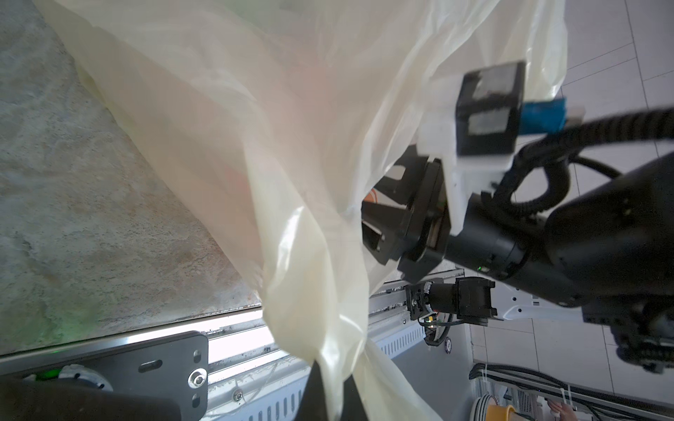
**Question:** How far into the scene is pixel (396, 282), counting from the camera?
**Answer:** Somewhere near 49.5 centimeters.

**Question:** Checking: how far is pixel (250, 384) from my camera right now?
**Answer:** Maybe 24.9 centimeters.

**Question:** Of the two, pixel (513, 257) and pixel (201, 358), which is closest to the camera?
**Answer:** Pixel (513, 257) is closest.

